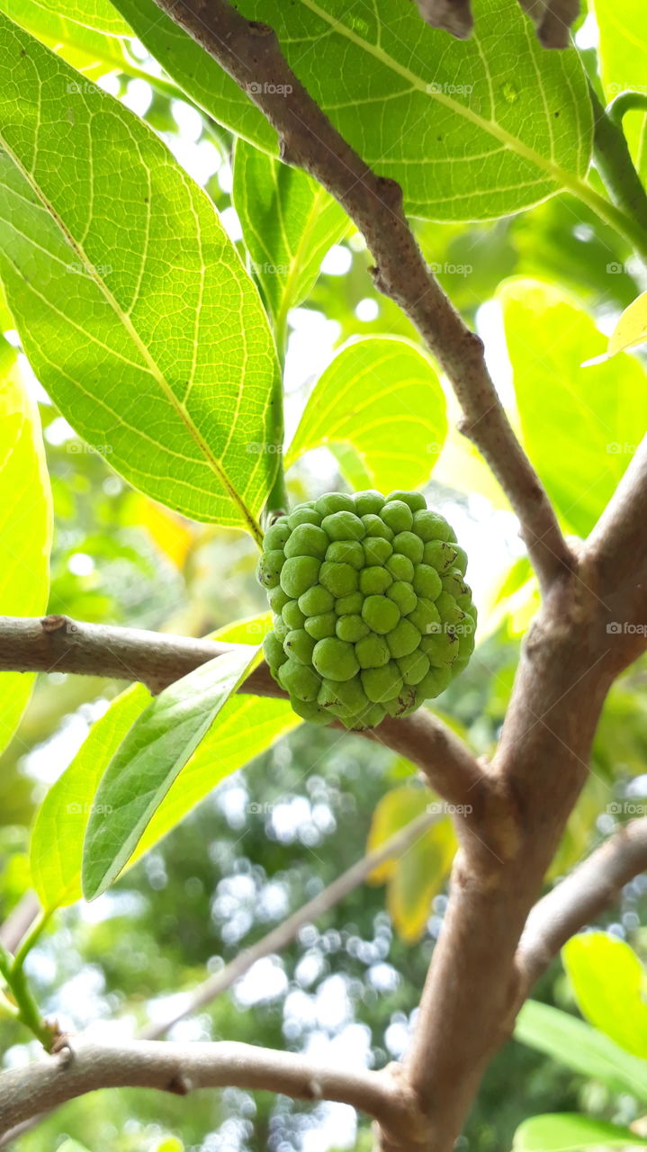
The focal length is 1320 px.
distance camera the yellow-green leaf located at (376, 412)
Report lengths in cm. Just the number. Answer: 32.4
So is the surface at (86, 282) further from the camera than 10 centimeters, would you say? True or false? Answer: true
Does the camera see the surface at (254, 712) from a shorter distance than the surface at (367, 88)? True or false? Answer: false
Can you tell if the surface at (11, 550) is more than 12 centimeters away from the camera? True or false? Answer: true
